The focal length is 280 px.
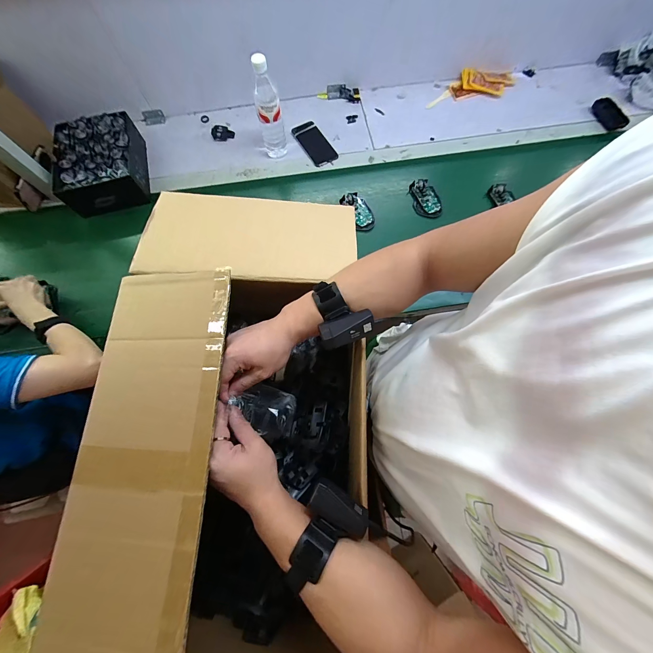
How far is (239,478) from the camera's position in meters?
0.32

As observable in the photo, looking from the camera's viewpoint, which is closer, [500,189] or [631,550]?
[631,550]

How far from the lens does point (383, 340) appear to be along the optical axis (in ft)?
1.80

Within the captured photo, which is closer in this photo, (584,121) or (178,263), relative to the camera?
(178,263)

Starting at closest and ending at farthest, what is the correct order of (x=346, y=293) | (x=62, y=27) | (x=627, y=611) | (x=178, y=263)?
(x=627, y=611) < (x=346, y=293) < (x=178, y=263) < (x=62, y=27)

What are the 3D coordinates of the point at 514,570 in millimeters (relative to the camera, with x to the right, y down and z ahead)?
(128, 166, 189)

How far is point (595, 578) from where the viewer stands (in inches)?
5.81

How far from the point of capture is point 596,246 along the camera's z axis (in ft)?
0.58

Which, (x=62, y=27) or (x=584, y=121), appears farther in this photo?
(x=584, y=121)

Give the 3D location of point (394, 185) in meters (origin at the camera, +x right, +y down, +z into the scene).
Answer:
(0.188, -0.389, 0.768)

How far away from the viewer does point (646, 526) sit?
0.14 metres

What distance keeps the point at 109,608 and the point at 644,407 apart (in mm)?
488

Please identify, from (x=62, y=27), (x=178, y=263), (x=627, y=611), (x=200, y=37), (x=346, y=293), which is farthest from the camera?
(x=200, y=37)

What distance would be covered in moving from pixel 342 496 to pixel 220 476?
14.2 centimetres

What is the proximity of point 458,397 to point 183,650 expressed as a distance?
14.23 inches

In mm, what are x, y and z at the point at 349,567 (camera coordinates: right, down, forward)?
(24, 250, 289)

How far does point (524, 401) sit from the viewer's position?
0.20 metres

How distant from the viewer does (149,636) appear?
27.9cm

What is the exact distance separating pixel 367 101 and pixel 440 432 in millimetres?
985

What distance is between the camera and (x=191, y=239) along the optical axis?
50.3 cm

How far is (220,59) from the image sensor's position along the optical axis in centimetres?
81.9

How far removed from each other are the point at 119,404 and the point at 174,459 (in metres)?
0.11

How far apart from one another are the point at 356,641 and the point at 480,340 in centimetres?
30.0
